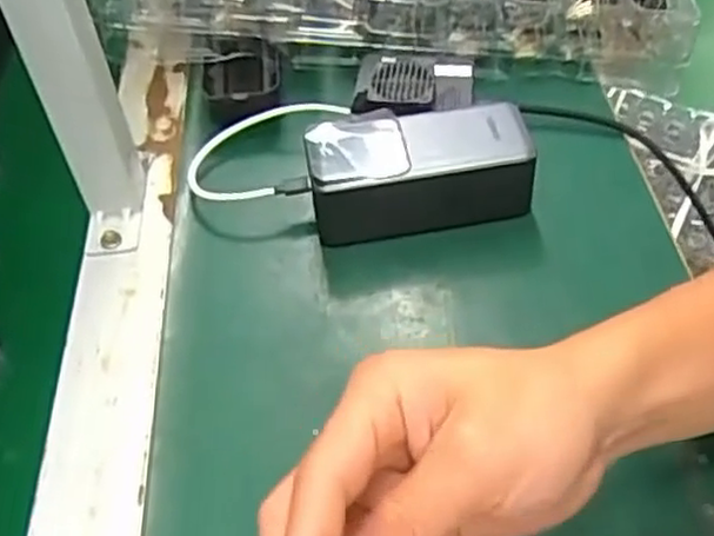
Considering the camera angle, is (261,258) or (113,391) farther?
(261,258)

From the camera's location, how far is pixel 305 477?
248mm

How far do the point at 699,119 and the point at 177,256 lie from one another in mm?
914

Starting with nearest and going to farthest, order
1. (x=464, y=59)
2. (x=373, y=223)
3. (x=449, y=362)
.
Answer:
(x=449, y=362) < (x=373, y=223) < (x=464, y=59)

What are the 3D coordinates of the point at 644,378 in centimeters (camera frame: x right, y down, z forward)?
(10.7, 4.0, 29.4)

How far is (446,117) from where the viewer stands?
471 millimetres

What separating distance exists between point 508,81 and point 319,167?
0.590ft

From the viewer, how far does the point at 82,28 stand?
16.31 inches

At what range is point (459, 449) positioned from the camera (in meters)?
0.248

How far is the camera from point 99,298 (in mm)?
464

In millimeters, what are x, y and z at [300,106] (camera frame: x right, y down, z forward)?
(-35, -105, 520)

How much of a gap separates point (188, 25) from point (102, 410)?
0.849 feet

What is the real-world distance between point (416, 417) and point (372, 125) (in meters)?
0.242

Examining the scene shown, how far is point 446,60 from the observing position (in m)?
0.531

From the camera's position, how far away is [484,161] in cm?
44.9

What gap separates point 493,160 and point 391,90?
9.2 centimetres

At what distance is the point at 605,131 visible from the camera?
520 millimetres

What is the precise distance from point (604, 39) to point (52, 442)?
418 millimetres

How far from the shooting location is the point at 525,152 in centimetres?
44.7

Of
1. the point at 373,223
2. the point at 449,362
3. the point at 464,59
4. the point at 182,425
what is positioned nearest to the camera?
the point at 449,362

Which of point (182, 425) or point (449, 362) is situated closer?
point (449, 362)

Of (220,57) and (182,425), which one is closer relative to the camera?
(182,425)

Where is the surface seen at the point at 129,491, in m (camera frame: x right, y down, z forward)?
(-0.102, 0.101, 0.393)
